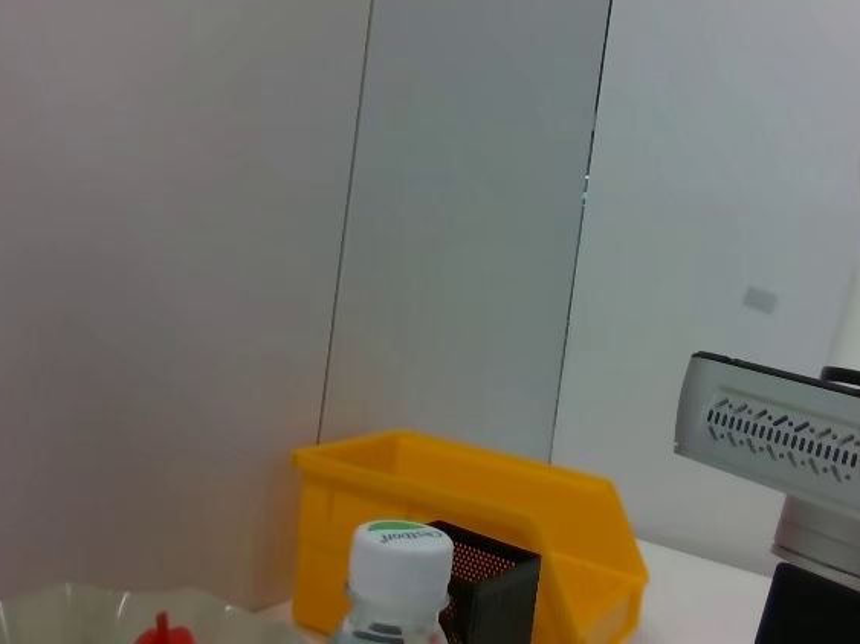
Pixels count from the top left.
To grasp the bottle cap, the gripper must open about 3 centimetres.
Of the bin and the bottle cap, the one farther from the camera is the bin.
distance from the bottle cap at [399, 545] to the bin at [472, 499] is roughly 29 centimetres
